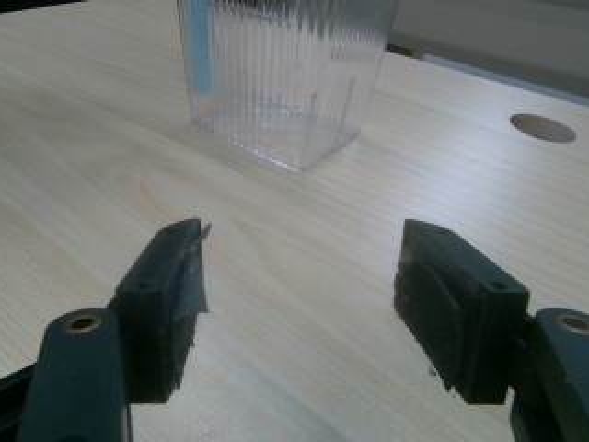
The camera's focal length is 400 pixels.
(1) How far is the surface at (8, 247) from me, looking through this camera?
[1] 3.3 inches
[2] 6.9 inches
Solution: [2] 6.9 inches
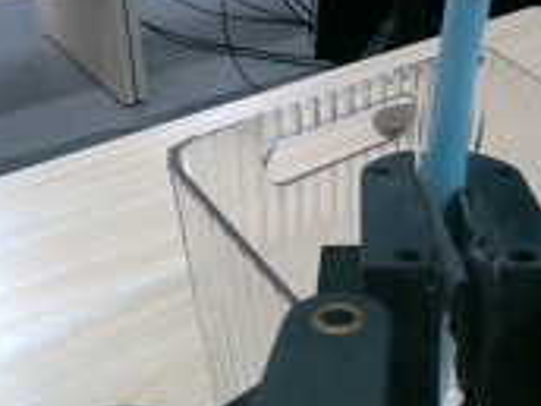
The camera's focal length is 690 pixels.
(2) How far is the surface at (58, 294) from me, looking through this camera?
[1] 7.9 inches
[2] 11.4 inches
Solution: [2] 11.4 inches
